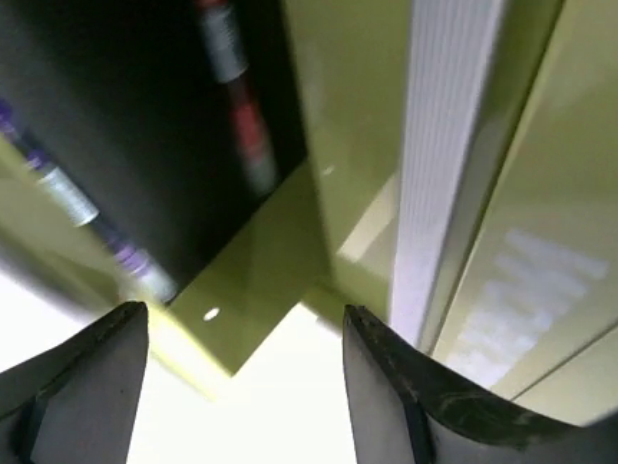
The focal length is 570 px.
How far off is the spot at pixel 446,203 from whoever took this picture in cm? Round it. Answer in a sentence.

By my estimate, the spot at pixel 446,203 is 12 cm from the camera.

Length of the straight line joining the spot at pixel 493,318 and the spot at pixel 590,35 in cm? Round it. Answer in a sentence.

The vector from the spot at pixel 493,318 to the spot at pixel 590,35 has a length of 9 cm.

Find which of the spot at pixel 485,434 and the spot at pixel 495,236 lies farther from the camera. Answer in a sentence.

Between the spot at pixel 485,434 and the spot at pixel 495,236, the more distant from the lens is the spot at pixel 495,236.

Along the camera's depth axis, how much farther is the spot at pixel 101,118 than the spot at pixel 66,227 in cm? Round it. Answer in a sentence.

The camera's distance to the spot at pixel 101,118 is greater than its distance to the spot at pixel 66,227 by 8 cm.

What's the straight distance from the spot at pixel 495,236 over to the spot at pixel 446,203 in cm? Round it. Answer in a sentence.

Measured point to point, the spot at pixel 495,236 and the spot at pixel 446,203 are 1 cm apart.

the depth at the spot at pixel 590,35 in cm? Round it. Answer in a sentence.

Along the camera's viewing axis, the spot at pixel 590,35 is 7 cm out.

